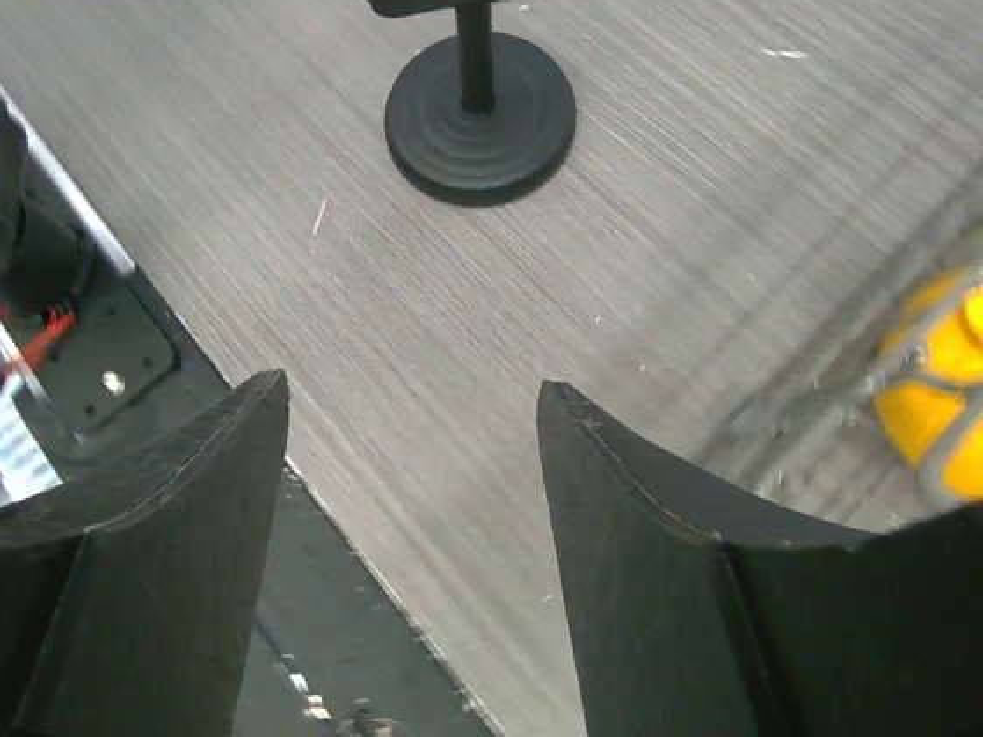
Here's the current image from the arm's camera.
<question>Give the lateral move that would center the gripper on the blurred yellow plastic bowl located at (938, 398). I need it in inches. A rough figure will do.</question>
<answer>right 8 in</answer>
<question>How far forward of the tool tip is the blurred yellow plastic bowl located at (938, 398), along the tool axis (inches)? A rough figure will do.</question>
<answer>about 2 in</answer>
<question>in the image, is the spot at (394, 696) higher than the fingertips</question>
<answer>no</answer>
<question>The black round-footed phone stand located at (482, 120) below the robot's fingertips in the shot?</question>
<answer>no</answer>
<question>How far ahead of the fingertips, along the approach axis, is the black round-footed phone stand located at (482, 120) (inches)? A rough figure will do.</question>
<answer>about 10 in</answer>
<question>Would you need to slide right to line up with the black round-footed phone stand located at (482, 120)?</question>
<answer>yes</answer>
